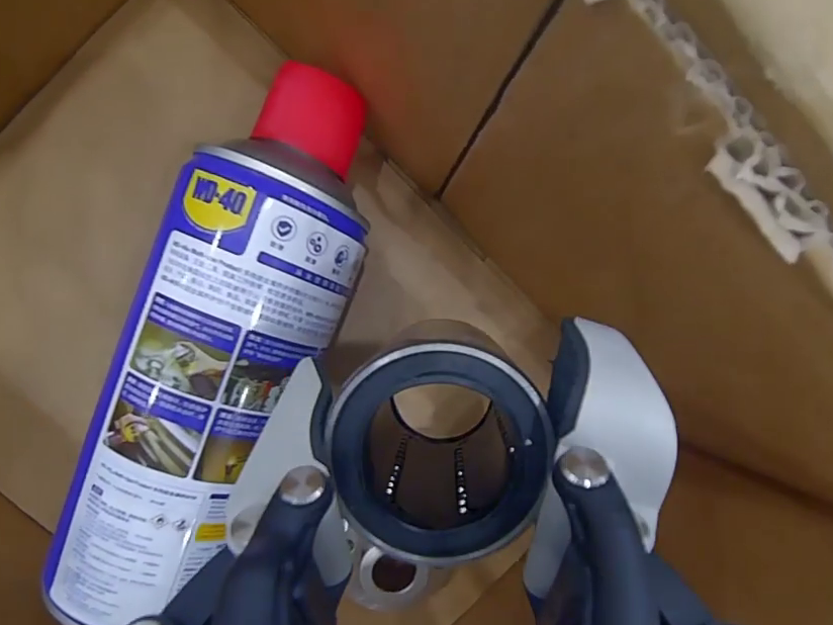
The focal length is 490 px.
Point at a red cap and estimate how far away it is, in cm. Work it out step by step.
Position in the image: (310, 110)
Endpoints: (267, 95), (360, 137)
Span in pixels = sqrt((360 - 267)**2 + (137 - 95)**2) = 102 px
True span ~ 3.3 cm
Distance from the camera = focal length * true span / span in pixels = 490 * 3.3 / 102 = 15.9 cm
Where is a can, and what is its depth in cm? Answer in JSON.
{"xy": [252, 270], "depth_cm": 14.5}
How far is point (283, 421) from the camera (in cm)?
10.5
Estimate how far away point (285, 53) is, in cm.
19.1
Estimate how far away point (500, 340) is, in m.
0.223
